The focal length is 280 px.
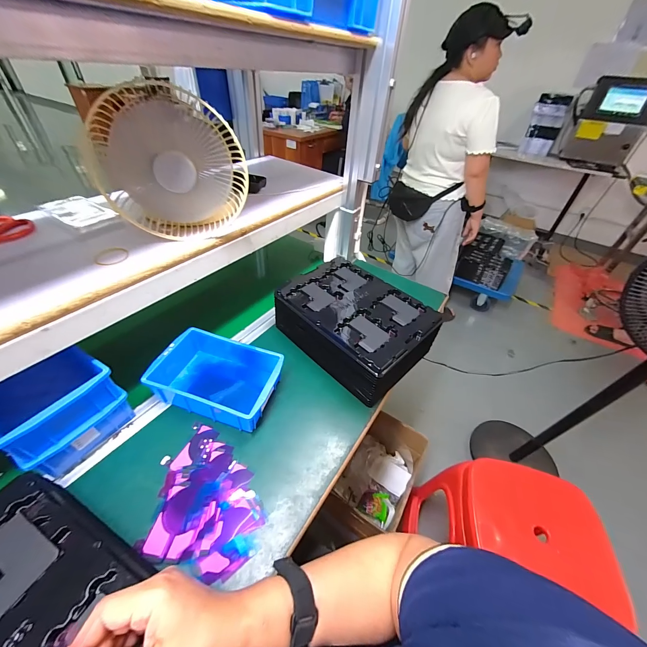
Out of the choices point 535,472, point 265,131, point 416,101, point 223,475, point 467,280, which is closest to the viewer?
point 223,475

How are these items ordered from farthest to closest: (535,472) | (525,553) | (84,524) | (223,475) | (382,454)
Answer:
1. (382,454)
2. (535,472)
3. (525,553)
4. (223,475)
5. (84,524)

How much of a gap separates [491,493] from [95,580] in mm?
739

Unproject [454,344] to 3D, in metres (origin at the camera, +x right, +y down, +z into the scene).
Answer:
(0.885, 0.140, 1.901)

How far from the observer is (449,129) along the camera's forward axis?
1102 mm

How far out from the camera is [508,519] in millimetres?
631

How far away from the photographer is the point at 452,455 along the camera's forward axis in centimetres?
132.7

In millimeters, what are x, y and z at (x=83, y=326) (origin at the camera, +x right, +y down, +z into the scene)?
(-298, 3, 349)

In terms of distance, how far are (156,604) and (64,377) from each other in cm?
37.0

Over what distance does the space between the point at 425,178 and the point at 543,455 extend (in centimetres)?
126.0

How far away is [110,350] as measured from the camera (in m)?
0.52

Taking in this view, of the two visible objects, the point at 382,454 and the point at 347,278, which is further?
the point at 382,454

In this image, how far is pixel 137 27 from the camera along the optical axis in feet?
0.89

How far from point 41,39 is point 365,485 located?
43.24 inches

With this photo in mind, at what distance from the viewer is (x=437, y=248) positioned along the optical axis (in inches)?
55.10

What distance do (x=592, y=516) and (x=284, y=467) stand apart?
71.4 centimetres

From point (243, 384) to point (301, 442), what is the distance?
0.707ft

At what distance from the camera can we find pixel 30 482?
0.33 metres

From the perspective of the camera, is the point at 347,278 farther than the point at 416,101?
No

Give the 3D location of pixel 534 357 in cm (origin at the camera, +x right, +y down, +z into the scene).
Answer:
(139.6, 22.3, 185.9)

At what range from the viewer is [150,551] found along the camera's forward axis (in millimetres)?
340

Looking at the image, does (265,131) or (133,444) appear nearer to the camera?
(133,444)

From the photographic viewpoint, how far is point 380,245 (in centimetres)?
166.5
